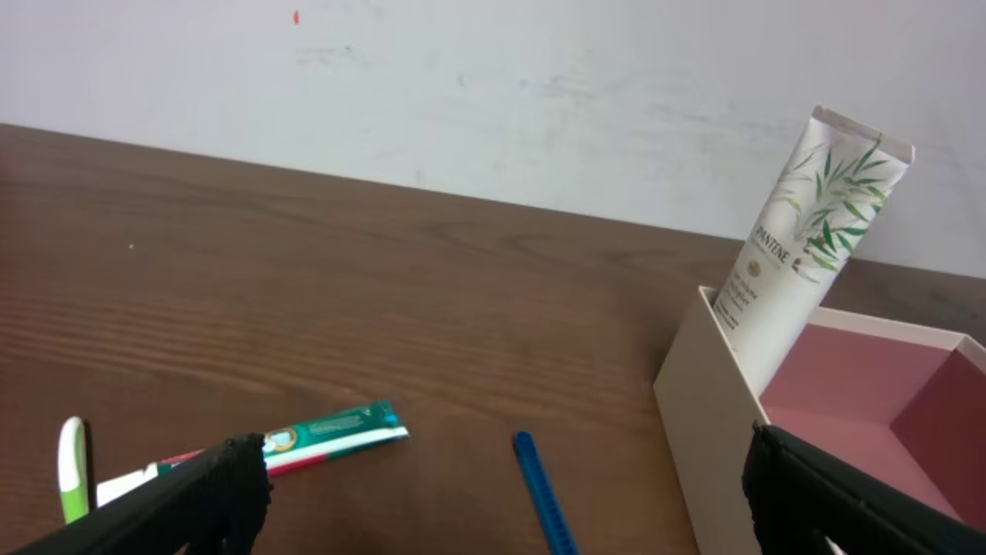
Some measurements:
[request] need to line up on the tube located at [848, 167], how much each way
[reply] 17 cm to the right, 2 cm up
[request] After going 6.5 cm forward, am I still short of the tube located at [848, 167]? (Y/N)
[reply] Y
